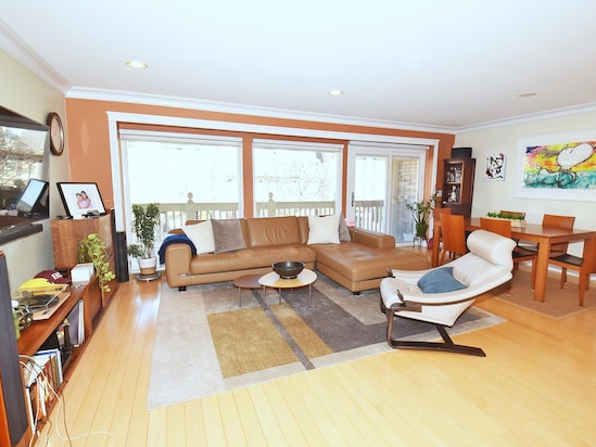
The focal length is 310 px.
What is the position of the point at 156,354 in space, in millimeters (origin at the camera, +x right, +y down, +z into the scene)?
(-1095, 1020, 2482)

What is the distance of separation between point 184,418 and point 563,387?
2.45m

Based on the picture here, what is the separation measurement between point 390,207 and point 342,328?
3838 millimetres

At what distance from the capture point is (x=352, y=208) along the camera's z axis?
18.7ft

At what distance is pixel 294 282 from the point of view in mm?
3148

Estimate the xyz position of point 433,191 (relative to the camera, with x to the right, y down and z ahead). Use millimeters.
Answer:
(2768, -654, 6116)

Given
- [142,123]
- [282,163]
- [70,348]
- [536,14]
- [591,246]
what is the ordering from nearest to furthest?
[536,14] < [70,348] < [591,246] < [142,123] < [282,163]

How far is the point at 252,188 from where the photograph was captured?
197 inches

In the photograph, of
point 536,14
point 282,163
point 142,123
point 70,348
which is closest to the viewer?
point 536,14

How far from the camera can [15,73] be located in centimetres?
271

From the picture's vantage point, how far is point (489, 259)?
2545mm

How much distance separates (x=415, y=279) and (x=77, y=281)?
3.09 metres

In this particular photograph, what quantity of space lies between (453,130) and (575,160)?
2195 mm

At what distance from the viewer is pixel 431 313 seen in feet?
7.97

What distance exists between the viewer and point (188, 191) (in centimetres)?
483

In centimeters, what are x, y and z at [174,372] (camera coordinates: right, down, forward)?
(-87, 105, 224)

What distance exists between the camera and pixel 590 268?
10.6ft

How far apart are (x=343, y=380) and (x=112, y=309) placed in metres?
2.55

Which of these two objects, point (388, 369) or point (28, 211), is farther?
point (28, 211)

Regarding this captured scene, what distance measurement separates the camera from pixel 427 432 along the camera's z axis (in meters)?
1.68

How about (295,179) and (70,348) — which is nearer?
(70,348)

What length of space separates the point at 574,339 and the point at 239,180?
4.44m
